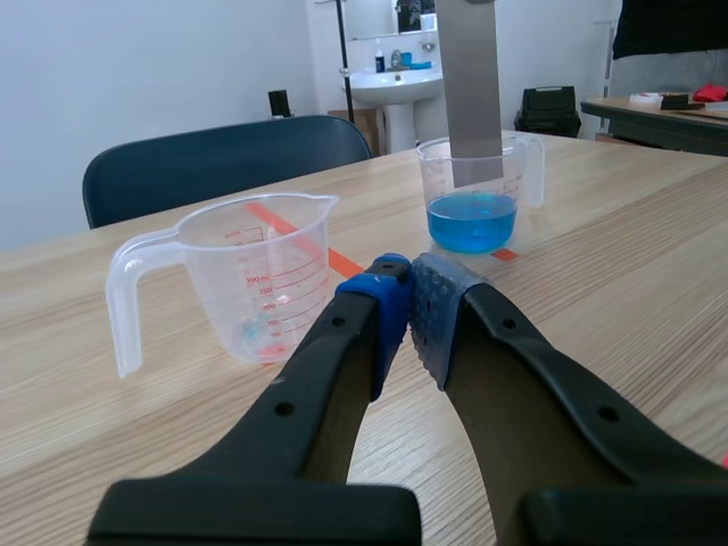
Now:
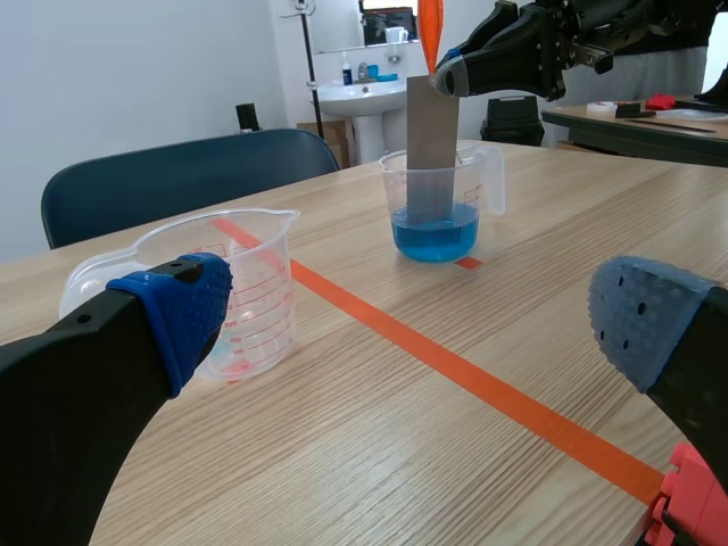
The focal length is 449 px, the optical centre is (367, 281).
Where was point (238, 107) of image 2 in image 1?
[270, 93]
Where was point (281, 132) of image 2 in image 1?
[315, 118]
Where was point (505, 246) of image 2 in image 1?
[543, 238]
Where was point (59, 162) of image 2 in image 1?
[97, 145]
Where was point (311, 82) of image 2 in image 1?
[343, 69]
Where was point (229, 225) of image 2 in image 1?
[263, 210]
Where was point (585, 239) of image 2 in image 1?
[627, 234]
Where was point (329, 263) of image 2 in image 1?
[362, 250]
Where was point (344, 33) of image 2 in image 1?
[378, 20]
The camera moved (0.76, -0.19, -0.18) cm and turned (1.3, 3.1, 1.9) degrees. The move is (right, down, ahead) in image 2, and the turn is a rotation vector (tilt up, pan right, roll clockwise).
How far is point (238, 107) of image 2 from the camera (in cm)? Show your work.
Match in image 1: (270, 93)
Lens distortion: small
With the camera's turn undone = (270, 93) rotated by (-1.3, -3.1, -1.9) degrees = (239, 106)
Disparity in x = 239 − 238 = 1 px, too small to triangulate
Depth by eye ≈ 183.1 cm
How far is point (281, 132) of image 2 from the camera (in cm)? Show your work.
Match in image 1: (315, 118)
Lens distortion: small
With the camera's turn undone = (315, 118) rotated by (-1.3, -3.1, -1.9) degrees = (285, 130)
Disparity in x = 285 − 281 = 4 px, too small to triangulate
Depth by eye ≈ 74.8 cm
